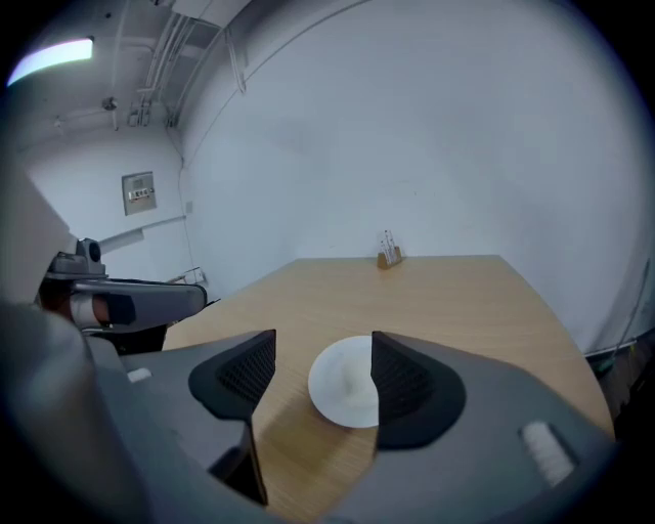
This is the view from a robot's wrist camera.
> Distance from camera to the spot at pixel column 353, row 251: does it exceed 20 inches? (yes/no)
Yes.
> Is the spot at pixel column 226, row 171 in front of the spot at pixel column 457, row 326, as seen from the camera? (yes/no)
No.
> depth of the spot at pixel column 309, row 351
Use inches. Roughly is fine.
10 inches.
